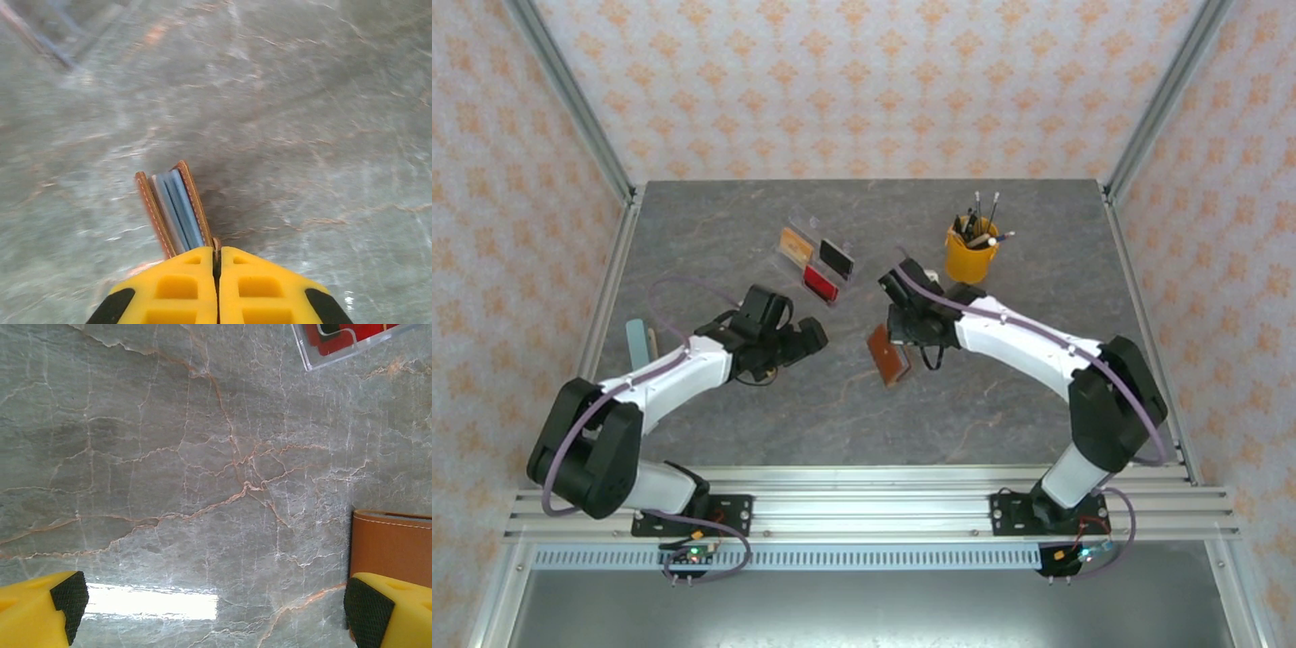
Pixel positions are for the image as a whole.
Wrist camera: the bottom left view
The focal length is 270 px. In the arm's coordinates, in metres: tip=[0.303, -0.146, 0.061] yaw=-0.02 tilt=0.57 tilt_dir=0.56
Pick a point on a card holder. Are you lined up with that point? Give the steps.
Card holder: at (391, 546)
Spot straight below the gripper: (170, 540)
Error right in the image ≈ 0.144 m
Error up in the image ≈ -0.022 m
Image right, in the arm's axes = (cos(yaw), sin(yaw)) = (cos(-0.02), sin(-0.02)) = (1.000, -0.020)
Image up, in the arm's axes = (-sin(yaw), cos(yaw)) = (0.020, 1.000)
Move = error right × image right + error up × image up = 0.144 × (1.000, -0.020) + (-0.022) × (0.020, 1.000) = (0.144, -0.025) m
Target = tip + move = (0.303, -0.146) + (0.144, -0.025) = (0.447, -0.171) m
Length of the move = √(0.144² + (-0.025)²) = 0.146 m
Lined up (within 0.02 m)? 0.146 ≥ 0.02, so no
